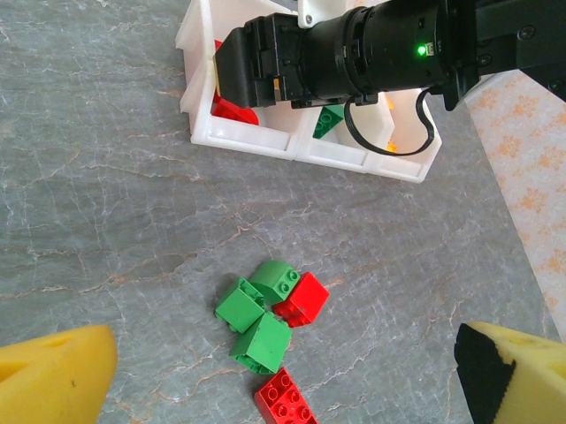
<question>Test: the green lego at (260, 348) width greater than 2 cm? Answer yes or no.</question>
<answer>Yes.</answer>
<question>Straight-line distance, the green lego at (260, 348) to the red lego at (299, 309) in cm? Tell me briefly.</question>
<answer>Around 5.3 cm, point to point.</answer>
